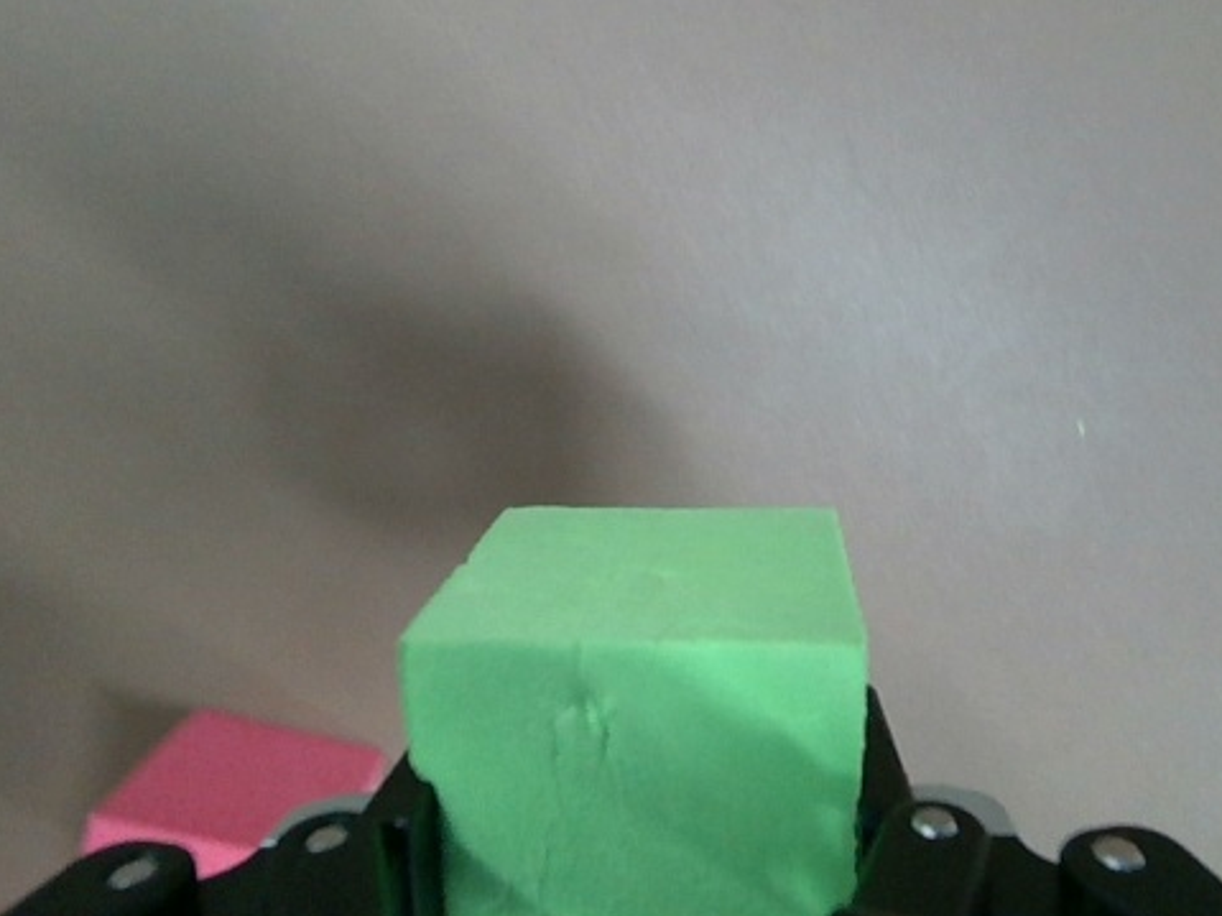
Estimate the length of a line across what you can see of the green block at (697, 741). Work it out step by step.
True size ≈ 5.7 cm
Opposite edges: (412, 741), (861, 741)
Size in the image = 861 − 412 = 449 px
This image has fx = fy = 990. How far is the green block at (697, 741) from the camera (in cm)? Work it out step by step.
Distance from the camera = focal length × true size / size in the image = 990 × 5.7 / 449 = 12.6 cm
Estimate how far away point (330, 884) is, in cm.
10.4
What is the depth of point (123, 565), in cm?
29.2
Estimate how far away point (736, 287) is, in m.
0.292
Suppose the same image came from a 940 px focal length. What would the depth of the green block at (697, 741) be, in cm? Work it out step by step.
Distance from the camera = focal length × true size / size in the image = 940 × 5.7 / 449 = 11.9 cm
